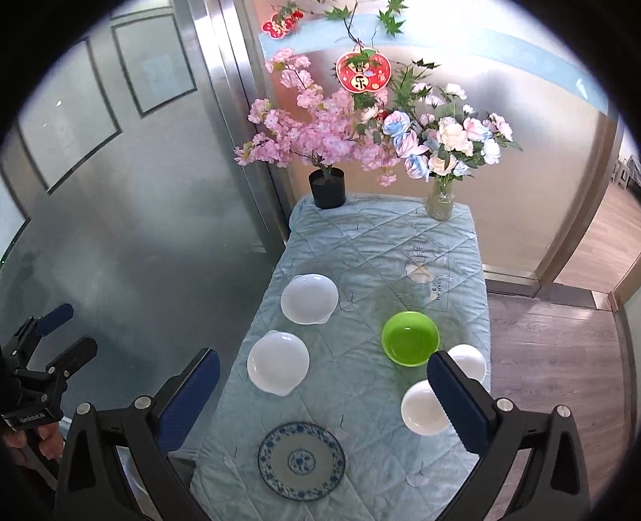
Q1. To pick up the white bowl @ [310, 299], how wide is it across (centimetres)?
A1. About 15 centimetres.

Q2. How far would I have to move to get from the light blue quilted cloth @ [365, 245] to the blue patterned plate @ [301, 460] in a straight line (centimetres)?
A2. Close to 58 centimetres.

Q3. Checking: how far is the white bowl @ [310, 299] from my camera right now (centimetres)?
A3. 62 centimetres, roughly.

